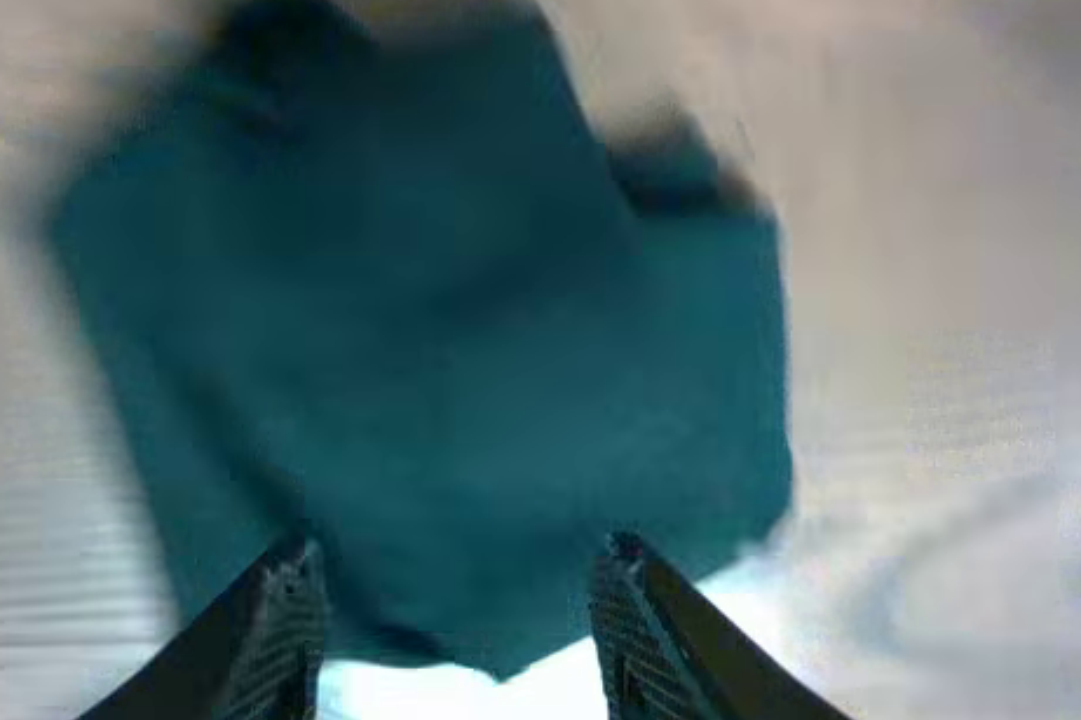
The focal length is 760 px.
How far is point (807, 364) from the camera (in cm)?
27.5
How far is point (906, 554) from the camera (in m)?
0.285
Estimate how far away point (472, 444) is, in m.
0.249
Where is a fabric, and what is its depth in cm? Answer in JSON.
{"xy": [432, 306], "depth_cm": 24.4}
